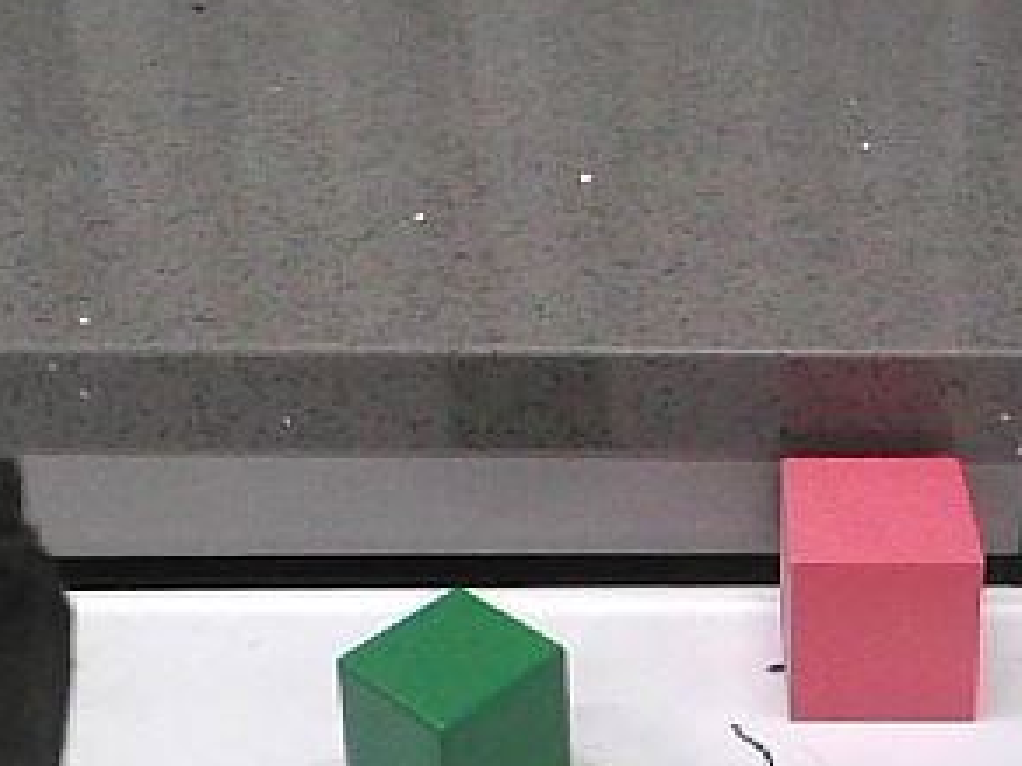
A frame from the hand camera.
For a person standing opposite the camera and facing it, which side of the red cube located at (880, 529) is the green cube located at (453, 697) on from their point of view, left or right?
right
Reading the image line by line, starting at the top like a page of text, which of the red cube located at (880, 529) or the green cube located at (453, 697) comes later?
the green cube
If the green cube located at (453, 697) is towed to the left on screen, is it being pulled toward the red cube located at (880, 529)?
no
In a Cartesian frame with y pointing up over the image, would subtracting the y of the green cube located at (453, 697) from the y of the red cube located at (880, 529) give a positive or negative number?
positive
